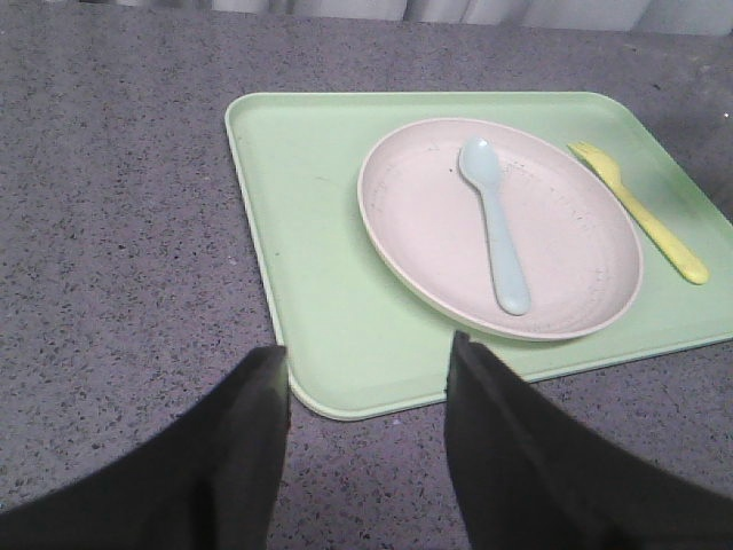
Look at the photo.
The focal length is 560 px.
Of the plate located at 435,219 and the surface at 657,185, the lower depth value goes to the plate located at 435,219.
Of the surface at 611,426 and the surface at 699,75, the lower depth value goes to the surface at 611,426.
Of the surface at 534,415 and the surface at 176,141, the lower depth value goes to the surface at 534,415.
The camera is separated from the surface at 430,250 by thirty-eight centimetres.
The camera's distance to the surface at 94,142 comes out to thirty-eight centimetres.
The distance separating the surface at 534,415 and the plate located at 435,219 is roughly thirty-two centimetres.
